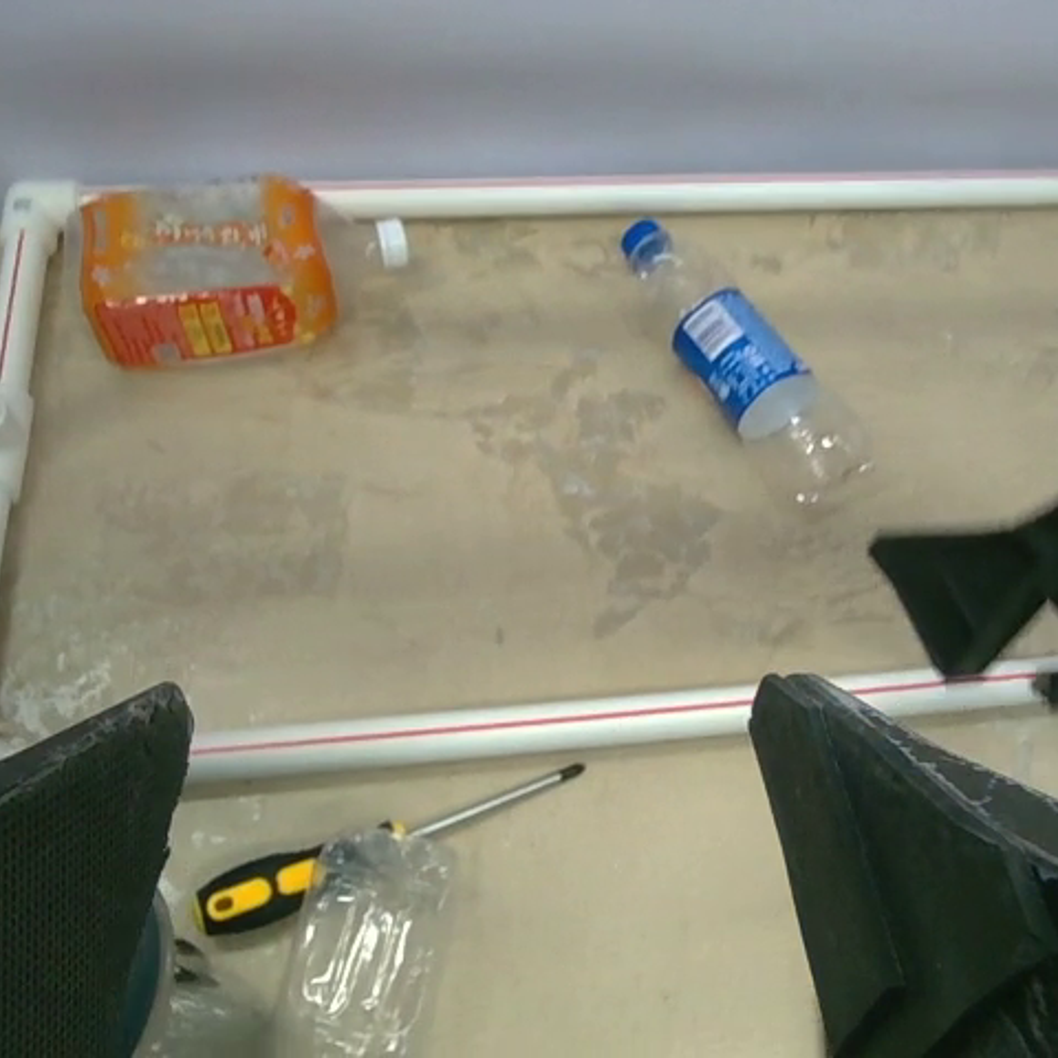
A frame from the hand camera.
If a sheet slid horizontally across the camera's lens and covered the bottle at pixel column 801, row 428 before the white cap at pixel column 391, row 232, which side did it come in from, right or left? right
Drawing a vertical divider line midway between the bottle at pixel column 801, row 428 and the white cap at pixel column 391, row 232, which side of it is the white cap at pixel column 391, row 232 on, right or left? left
